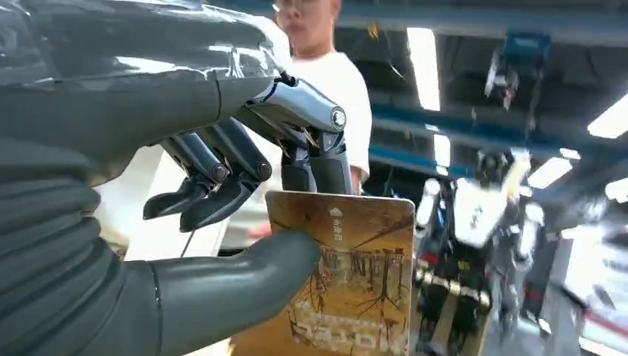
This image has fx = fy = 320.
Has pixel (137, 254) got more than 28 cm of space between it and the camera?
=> yes
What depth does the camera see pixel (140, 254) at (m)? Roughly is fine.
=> 0.52 m
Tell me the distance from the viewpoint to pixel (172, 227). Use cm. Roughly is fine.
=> 57 cm
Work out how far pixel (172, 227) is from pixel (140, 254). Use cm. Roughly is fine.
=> 7 cm
